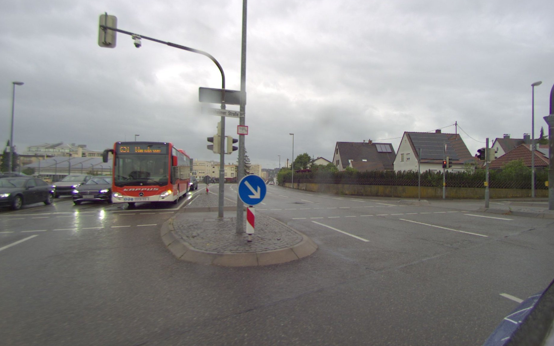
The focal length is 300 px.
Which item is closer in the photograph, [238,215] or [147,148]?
[238,215]

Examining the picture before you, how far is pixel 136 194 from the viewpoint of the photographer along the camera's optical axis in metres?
12.9

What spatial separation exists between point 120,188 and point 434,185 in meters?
22.0

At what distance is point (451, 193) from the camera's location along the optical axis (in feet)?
75.1

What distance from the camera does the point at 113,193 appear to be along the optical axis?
42.1 feet

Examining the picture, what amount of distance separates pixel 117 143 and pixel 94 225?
549 cm

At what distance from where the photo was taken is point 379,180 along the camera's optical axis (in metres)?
26.3

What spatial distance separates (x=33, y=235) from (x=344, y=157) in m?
61.1

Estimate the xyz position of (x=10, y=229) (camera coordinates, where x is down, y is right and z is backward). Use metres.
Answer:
(1.48, -7.28, -8.10)

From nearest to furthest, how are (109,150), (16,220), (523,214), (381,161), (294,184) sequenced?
(16,220), (523,214), (109,150), (294,184), (381,161)

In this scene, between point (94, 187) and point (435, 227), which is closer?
point (435, 227)

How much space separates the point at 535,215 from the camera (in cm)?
1044

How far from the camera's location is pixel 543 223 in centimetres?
879

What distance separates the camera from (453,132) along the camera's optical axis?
48.1 m

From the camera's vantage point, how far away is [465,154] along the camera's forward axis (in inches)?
1777

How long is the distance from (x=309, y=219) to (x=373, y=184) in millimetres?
18586

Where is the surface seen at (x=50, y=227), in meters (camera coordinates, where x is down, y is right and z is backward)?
(1.47, -6.35, -8.28)

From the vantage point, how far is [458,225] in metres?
8.62

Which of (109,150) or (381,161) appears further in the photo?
(381,161)

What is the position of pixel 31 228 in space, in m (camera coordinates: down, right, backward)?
(1.47, -6.78, -8.18)

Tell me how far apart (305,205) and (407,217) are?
221 inches

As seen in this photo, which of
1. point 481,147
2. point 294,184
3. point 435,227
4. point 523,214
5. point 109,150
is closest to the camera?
point 435,227

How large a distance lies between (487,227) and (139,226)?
9.66 metres
